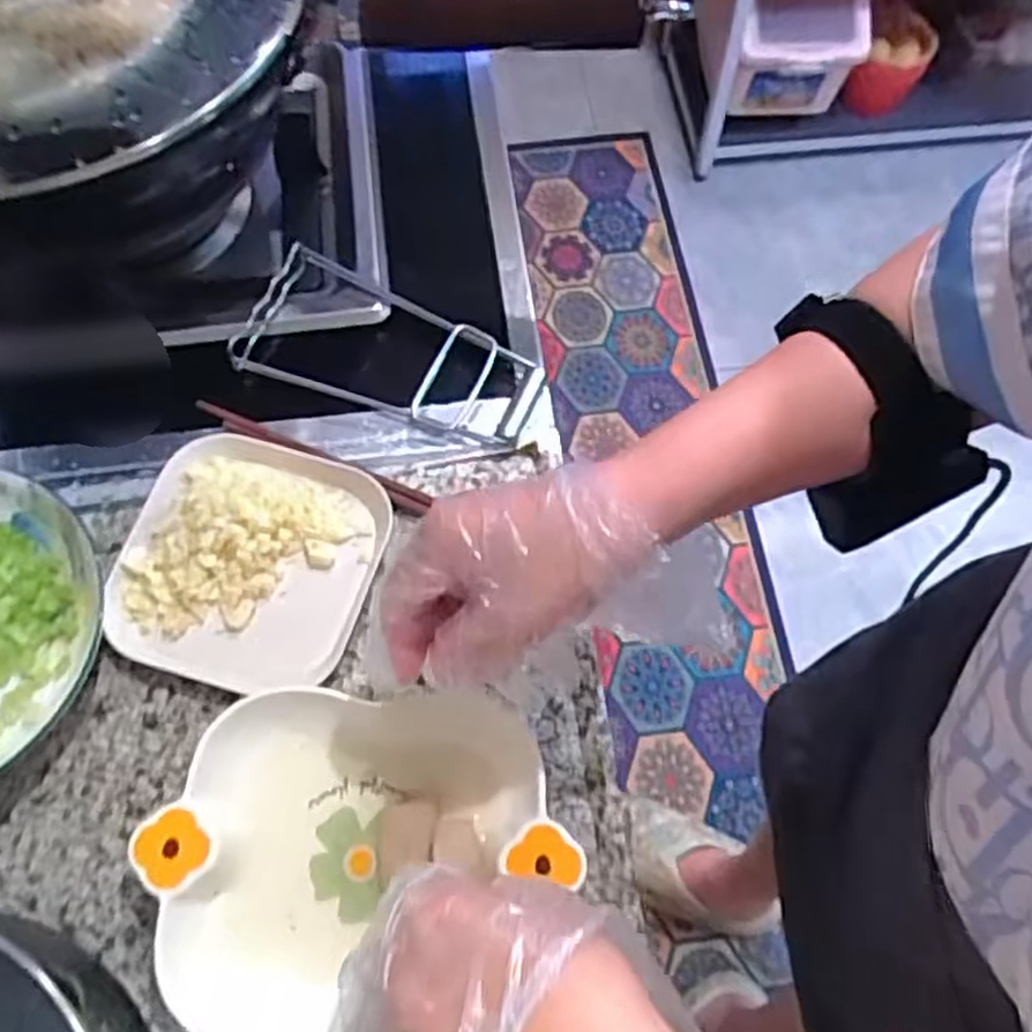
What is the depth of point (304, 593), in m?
0.447
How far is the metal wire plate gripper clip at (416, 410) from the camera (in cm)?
52.1
